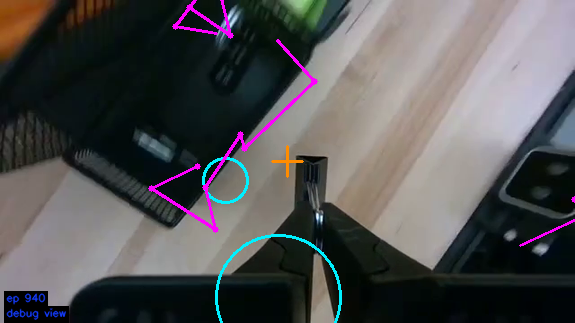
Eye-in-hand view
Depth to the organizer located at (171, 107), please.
It's 0.154 meters away.

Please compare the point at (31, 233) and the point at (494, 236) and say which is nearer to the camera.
The point at (31, 233) is the nearer one.

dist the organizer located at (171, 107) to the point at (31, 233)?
0.098 meters

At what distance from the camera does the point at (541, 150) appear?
The point at (541, 150) sits about 0.196 meters away.

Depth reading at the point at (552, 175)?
Its depth is about 0.182 meters.

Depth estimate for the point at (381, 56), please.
0.179 meters or so.

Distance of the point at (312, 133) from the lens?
Around 0.177 meters.

